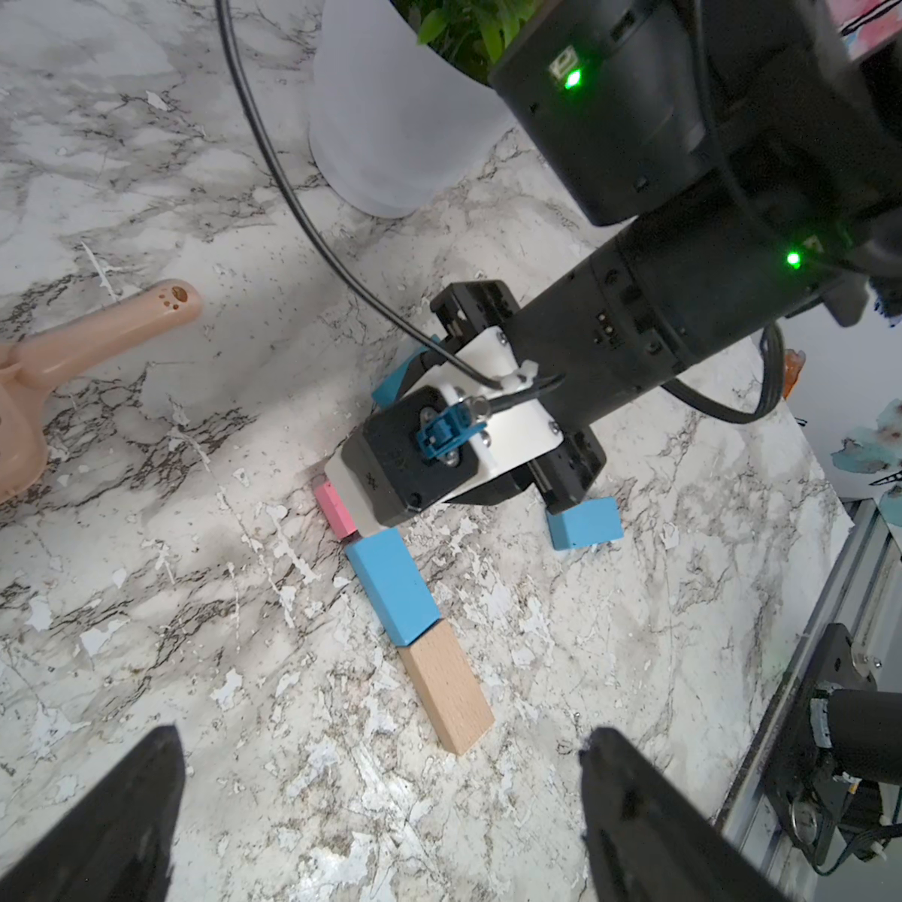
pre-approach TCP alignment for the white plant pot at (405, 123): Right: 14 millimeters; up: 116 millimeters
remaining stroke from the jaw tips to the white plant pot: 256 millimeters
the blue block at (395, 587) separation from fingertips: 176 millimeters
